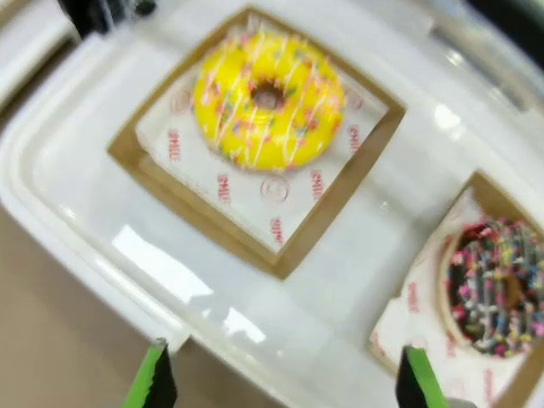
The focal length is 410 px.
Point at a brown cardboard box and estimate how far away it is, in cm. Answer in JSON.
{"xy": [182, 201], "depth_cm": 23.6}
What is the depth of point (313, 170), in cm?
25.3
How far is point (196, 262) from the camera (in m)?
0.243
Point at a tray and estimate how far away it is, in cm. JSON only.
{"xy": [293, 333], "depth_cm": 24.3}
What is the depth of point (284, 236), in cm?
24.9
